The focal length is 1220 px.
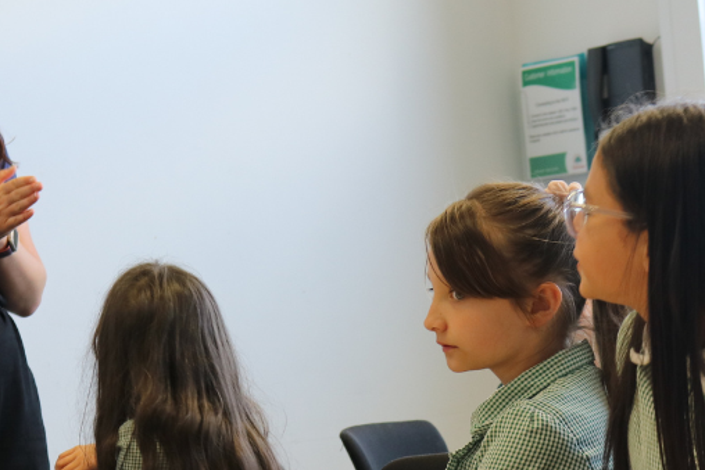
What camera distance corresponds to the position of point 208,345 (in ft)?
6.60

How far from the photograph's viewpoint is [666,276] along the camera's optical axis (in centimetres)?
129

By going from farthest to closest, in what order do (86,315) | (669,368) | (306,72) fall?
(306,72), (86,315), (669,368)

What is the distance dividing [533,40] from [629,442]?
347 cm

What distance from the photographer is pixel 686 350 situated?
1254 mm

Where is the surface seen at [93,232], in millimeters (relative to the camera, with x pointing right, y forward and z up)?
(-740, 3469, 8)

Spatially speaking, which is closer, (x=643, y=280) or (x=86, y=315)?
(x=643, y=280)

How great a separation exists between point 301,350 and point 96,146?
0.95 meters

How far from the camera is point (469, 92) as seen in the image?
180 inches

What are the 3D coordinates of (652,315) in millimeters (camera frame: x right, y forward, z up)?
(314, 1284, -84)

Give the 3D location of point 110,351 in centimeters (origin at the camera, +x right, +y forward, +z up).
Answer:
(-40, 203, -19)

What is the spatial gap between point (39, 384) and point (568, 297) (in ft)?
6.48

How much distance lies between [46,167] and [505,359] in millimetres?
2015

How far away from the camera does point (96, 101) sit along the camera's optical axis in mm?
3514

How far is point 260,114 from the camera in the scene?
12.8 feet

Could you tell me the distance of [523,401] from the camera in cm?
151

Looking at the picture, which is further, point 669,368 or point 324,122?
point 324,122

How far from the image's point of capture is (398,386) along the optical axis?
13.8 ft

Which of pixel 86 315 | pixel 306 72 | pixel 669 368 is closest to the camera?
pixel 669 368

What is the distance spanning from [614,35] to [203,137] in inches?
64.0

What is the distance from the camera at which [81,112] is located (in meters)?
3.47

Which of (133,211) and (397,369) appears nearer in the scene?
(133,211)

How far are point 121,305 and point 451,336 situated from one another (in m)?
0.62
